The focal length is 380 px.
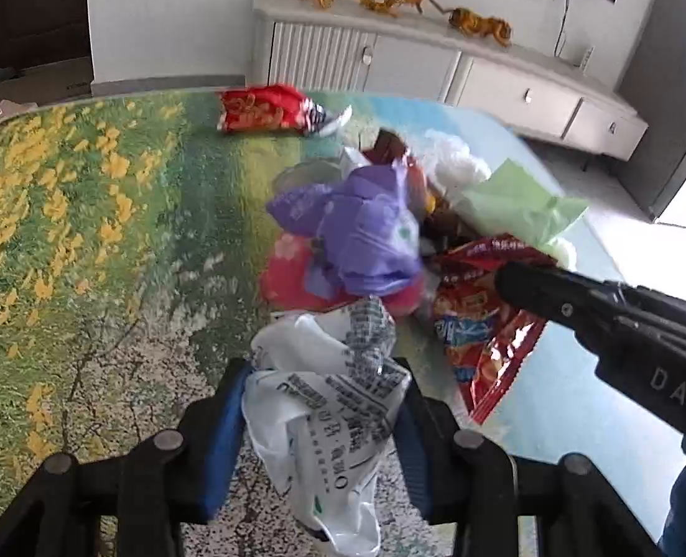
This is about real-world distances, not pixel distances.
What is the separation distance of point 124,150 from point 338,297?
22.1 centimetres

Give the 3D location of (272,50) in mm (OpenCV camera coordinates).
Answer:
(-185, -627, 901)

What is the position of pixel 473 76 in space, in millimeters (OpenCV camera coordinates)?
(441, -658, 1083)

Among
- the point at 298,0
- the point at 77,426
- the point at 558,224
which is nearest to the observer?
the point at 77,426

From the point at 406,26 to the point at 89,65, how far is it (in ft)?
4.88

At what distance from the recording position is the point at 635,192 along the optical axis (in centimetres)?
151.3

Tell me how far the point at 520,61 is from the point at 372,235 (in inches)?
52.31

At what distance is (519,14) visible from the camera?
45.35 inches

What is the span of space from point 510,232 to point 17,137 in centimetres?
40.1

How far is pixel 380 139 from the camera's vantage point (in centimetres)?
22.3

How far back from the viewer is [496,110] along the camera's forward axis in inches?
47.47

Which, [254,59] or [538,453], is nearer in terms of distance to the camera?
[538,453]

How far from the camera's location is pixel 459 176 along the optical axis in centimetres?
26.2

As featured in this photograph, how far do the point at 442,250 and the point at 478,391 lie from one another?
0.252 feet

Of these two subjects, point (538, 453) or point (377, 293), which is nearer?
point (377, 293)

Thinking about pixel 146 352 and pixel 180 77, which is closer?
pixel 146 352

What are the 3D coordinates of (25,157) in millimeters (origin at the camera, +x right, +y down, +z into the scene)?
(-262, -99, 223)

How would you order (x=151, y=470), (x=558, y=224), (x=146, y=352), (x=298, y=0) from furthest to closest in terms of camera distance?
(x=298, y=0) → (x=558, y=224) → (x=146, y=352) → (x=151, y=470)

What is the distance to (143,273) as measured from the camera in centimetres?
18.4

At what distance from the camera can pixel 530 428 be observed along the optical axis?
0.562 ft

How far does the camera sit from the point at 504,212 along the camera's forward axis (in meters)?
0.18

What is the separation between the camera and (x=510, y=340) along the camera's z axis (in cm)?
16.3
